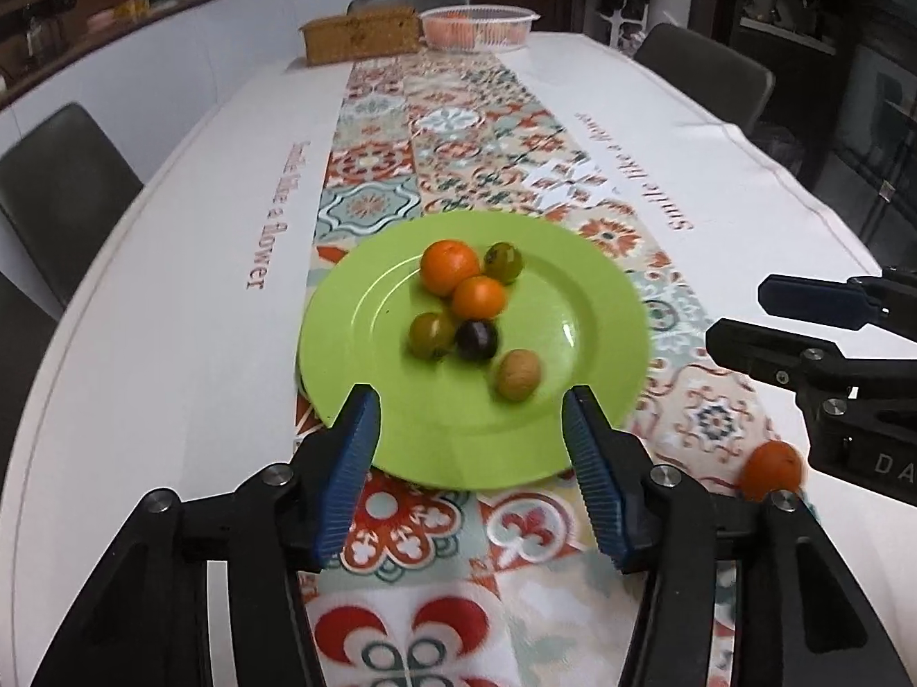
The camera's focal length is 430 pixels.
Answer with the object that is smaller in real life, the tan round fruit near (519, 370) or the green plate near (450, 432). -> The tan round fruit
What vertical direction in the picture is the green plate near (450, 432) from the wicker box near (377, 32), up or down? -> Down
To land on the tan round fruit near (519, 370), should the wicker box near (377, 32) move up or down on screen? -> Down
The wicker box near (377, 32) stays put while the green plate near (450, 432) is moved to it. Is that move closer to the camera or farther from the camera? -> Farther
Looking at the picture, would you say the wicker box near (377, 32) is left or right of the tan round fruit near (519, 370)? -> Left
